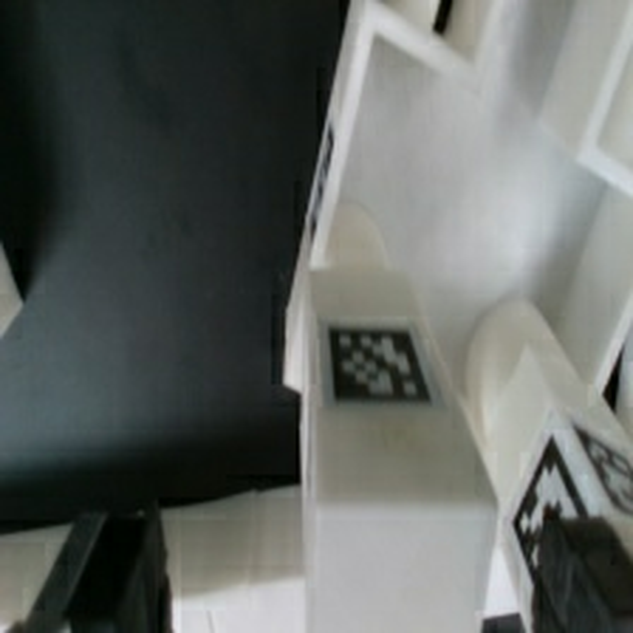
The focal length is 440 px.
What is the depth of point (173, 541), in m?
0.181
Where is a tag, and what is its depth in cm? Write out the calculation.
Position in the image: (374, 363)
Edge pixels: (332, 365), (419, 365)
Size in the image = 419 - 332 = 87 px
Physical size: about 1.9 cm
Distance = focal length * physical size / size in the image = 440 * 1.9 / 87 = 9.6 cm
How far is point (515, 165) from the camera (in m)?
0.154
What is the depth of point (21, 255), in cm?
16.0
